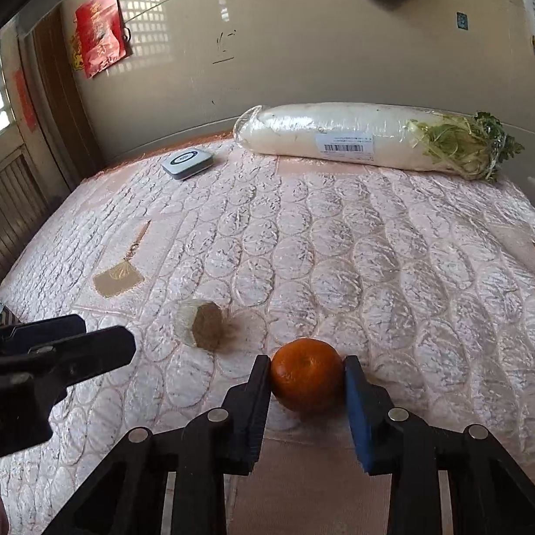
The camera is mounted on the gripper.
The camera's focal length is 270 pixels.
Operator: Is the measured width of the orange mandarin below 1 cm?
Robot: No
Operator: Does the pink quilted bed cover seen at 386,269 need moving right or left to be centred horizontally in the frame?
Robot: left
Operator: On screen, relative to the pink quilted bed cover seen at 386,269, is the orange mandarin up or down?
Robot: down
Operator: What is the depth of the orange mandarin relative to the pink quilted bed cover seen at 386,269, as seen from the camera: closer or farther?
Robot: closer
